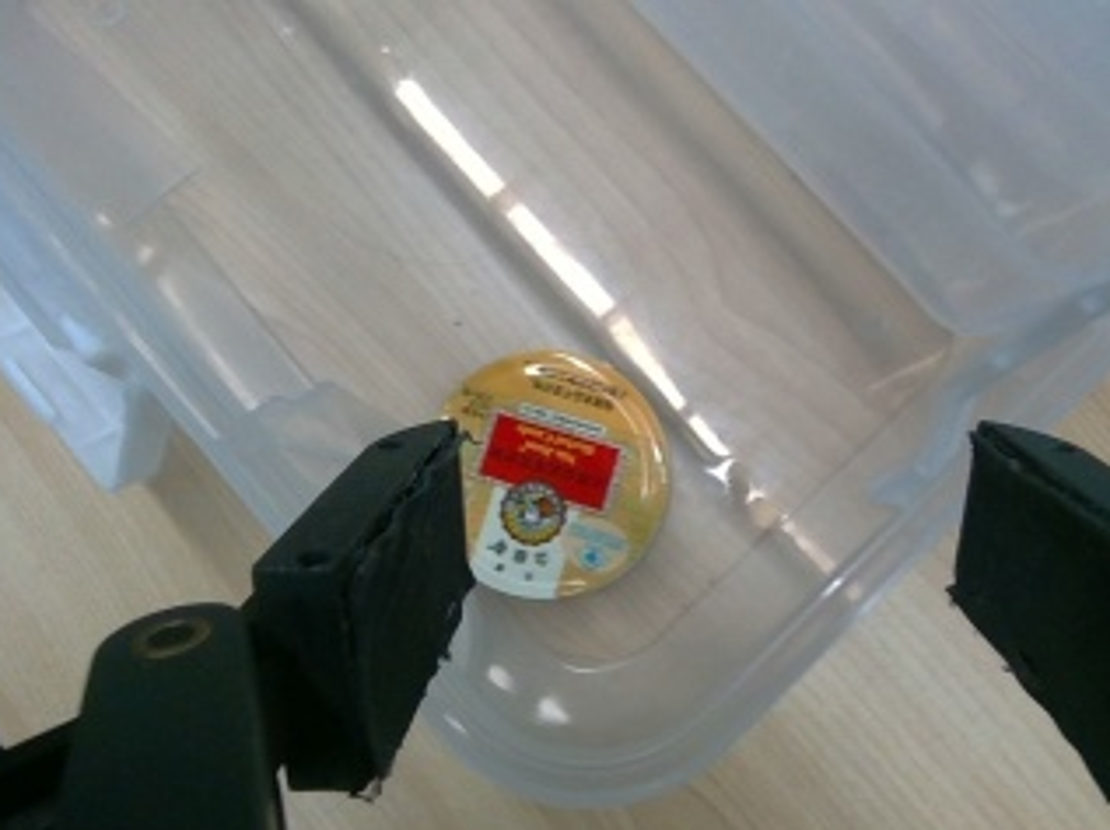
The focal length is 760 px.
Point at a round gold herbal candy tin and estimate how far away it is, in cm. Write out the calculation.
Pixel: (562, 450)
Opposite edges: (543, 350), (582, 592)
Span in pixels = √((582 - 543)² + (592 - 350)²) = 245 px
Actual span ≈ 6.8 cm
Distance from the camera = focal length × actual span / span in pixels = 760 × 6.8 / 245 = 21.1 cm
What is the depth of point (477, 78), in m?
0.26
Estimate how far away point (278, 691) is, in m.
0.07
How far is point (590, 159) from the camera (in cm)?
25.4
